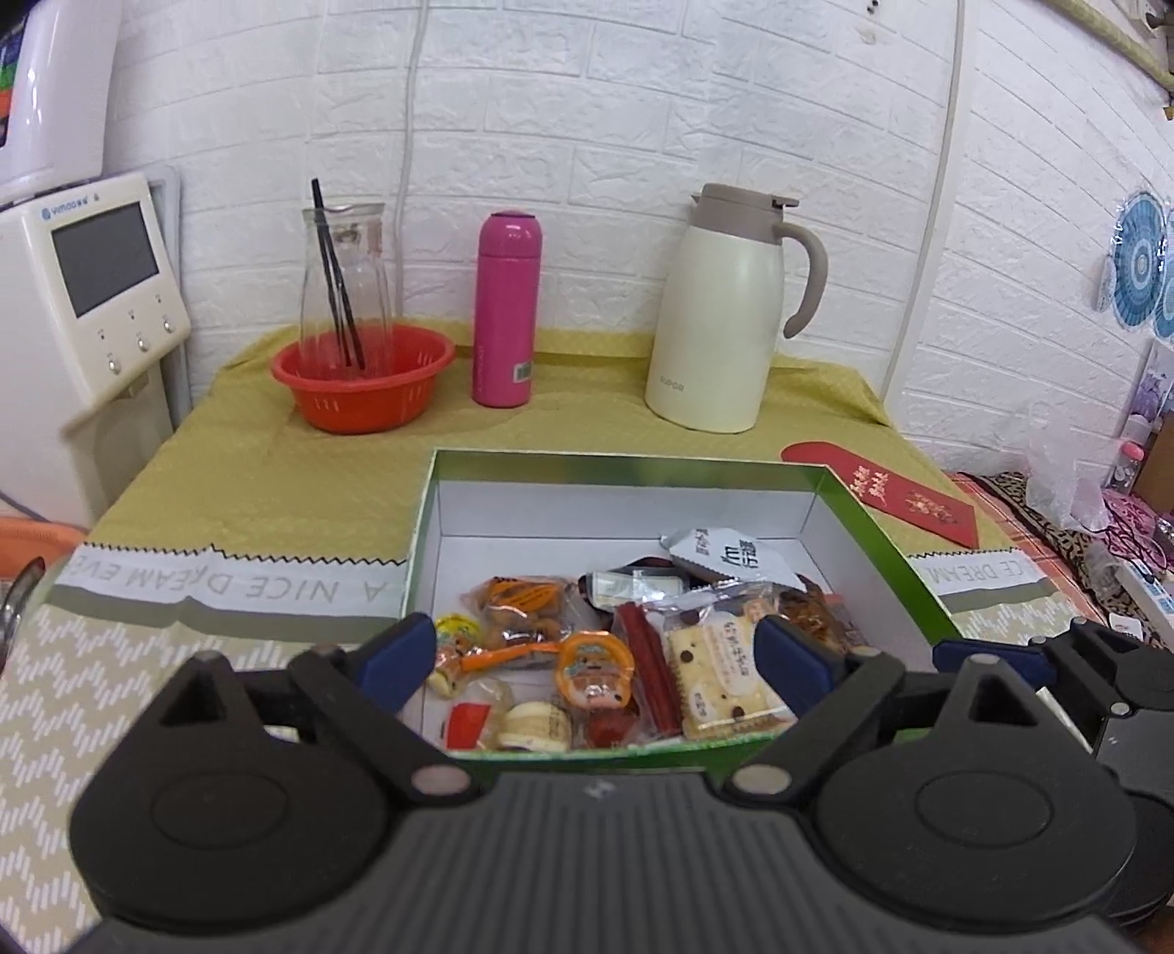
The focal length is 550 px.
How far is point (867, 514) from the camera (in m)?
0.33
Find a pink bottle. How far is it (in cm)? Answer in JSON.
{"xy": [507, 309], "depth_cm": 50.6}
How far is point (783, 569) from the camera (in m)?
0.30
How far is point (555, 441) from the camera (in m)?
0.51
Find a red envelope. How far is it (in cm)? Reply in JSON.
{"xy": [888, 492], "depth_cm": 50.8}
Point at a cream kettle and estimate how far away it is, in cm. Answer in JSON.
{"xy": [727, 316], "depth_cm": 51.4}
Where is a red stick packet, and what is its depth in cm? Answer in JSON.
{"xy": [650, 668], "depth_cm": 25.3}
